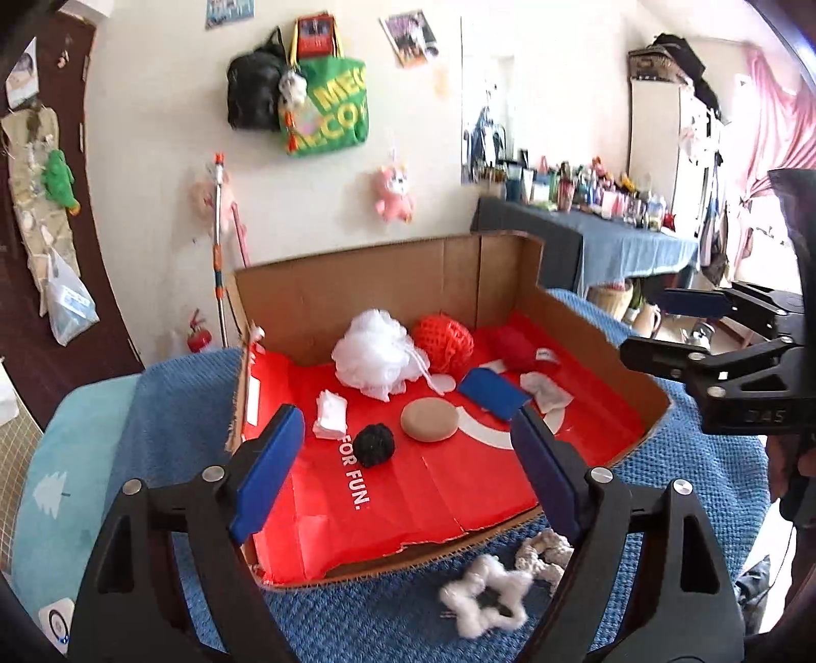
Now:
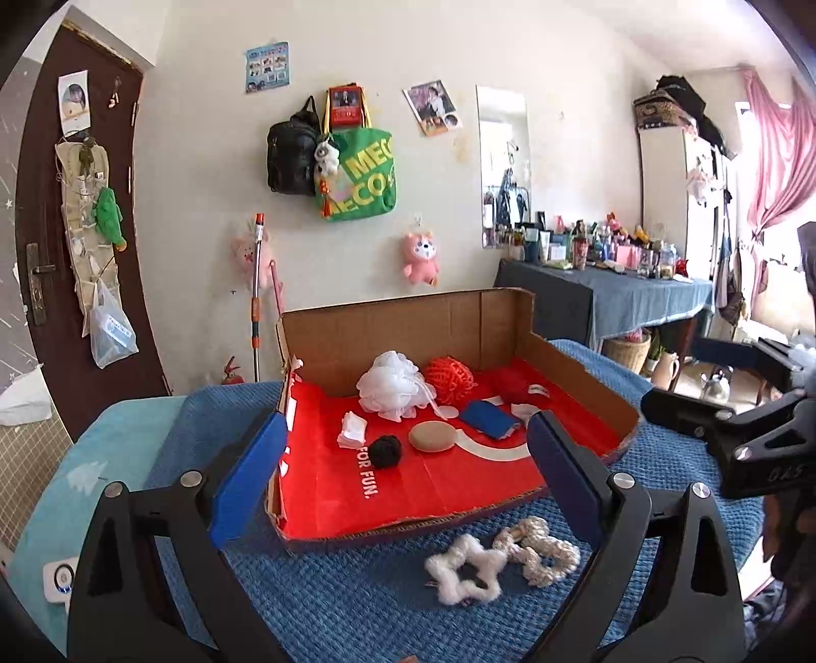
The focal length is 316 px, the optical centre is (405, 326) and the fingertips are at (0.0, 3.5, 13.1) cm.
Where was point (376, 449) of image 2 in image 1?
[364, 446]
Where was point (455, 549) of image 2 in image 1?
[474, 575]
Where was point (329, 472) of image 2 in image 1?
[306, 473]
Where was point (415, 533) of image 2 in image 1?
[423, 559]
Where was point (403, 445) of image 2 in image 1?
[395, 435]
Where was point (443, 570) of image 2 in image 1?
[462, 601]
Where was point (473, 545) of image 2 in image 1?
[493, 568]
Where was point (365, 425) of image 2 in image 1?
[346, 406]
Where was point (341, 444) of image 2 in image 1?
[319, 434]
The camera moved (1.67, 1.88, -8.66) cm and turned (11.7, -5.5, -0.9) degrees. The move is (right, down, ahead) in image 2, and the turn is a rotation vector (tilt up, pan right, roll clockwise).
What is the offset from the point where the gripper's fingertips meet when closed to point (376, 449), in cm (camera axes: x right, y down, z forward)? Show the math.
In image 1: (364, 446)
Lens distortion: small
With the camera's turn undone = (364, 446) rotated by (-11.7, 5.5, 0.9) degrees = (389, 525)
Parallax in y = 525 - 449 = 76 px
Pixels from centre = 525 - 326 = 199 px
Depth = (focal length · move down - pixels from centre · move ahead) / parallax = (316 · 1.88 - 199 · (-8.66)) / 76 = (594.08 - (-1723.34)) / 76 = 2317.42 / 76 = 30.5 cm
Right of the camera ≈ -2.9 cm
Down from the camera ≈ 12.6 cm
From the fingertips = (right, down, depth) - fingertips = (-2.9, 12.6, 30.5) - (0.0, 3.5, 13.1) = (-2.9, 9.1, 17.4) cm
Between the fingers? no
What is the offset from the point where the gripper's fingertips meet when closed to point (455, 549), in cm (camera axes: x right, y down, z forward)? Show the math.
In image 1: (474, 575)
Lens distortion: too large to triangulate
Depth ≈ 20.3 cm
Right of the camera ≈ 4.0 cm
Down from the camera ≈ 17.7 cm
From the fingertips = (right, down, depth) - fingertips = (4.0, 17.7, 20.3) - (0.0, 3.5, 13.1) = (4.0, 14.2, 7.2) cm
Between the fingers? no
